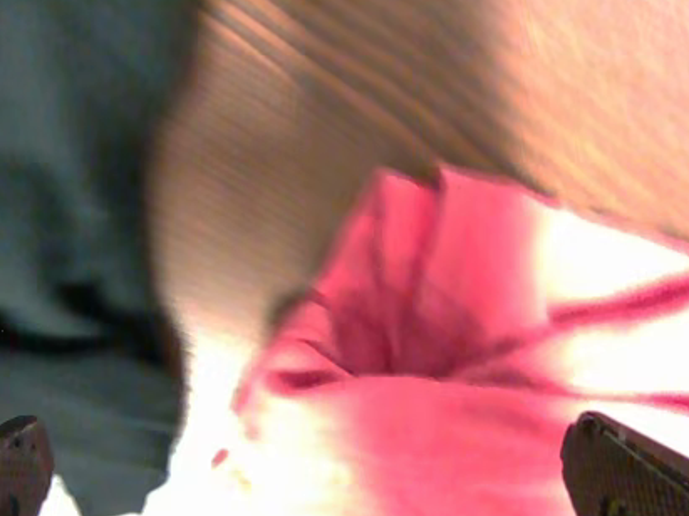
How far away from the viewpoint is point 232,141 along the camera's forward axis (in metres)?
0.203

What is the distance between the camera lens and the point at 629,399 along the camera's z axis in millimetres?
246

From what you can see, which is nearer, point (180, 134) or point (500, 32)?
point (180, 134)

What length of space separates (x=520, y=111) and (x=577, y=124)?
0.090 feet

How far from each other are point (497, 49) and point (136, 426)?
206mm

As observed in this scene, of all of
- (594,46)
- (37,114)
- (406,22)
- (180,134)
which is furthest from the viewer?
(594,46)

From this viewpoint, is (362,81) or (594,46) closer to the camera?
(362,81)

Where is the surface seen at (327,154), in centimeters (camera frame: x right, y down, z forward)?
(-0.7, -4.0, 21.2)

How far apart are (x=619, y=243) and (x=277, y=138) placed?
0.155 metres

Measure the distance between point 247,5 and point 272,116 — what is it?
0.043m

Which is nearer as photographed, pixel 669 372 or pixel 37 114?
pixel 37 114

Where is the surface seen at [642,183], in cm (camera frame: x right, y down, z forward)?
(13.1, -3.3, 24.8)

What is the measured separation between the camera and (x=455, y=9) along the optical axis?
8.89 inches

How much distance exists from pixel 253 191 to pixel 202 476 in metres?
0.109

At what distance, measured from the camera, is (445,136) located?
224 mm

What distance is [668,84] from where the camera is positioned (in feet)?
0.823

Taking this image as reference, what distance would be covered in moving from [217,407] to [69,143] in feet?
0.358

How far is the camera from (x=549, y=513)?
23.4 cm

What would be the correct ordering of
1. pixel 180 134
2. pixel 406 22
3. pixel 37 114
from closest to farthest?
pixel 37 114, pixel 180 134, pixel 406 22

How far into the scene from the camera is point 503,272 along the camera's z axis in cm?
23.1

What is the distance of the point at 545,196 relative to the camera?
23.6 cm

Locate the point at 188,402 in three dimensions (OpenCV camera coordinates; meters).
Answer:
(-0.058, 0.054, 0.200)

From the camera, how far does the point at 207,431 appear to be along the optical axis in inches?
7.94
